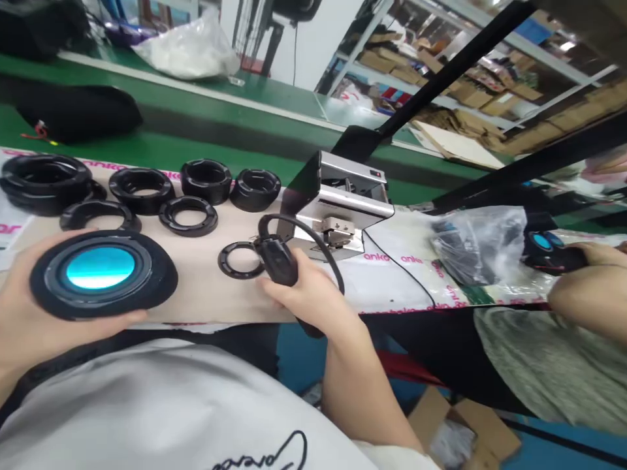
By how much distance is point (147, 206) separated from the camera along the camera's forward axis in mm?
262

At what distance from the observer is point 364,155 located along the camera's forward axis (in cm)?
49.9

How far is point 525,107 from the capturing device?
2.236 metres

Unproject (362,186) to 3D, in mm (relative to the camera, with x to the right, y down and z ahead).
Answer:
(77, -111, 381)

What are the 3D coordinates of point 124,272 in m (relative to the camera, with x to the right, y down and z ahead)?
(-0.136, 0.037, 0.120)

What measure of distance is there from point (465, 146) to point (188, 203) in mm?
1303

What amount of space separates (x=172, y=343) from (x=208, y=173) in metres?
0.427

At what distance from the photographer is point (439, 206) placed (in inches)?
24.34

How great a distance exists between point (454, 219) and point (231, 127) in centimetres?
62.3

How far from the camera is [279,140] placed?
1.767 feet

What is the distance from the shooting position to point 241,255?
314 mm

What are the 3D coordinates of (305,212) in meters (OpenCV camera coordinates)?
(-0.015, -0.046, 0.313)

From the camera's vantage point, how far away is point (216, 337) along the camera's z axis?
1.217 feet

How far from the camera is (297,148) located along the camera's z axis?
54.3cm

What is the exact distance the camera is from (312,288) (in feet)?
0.757
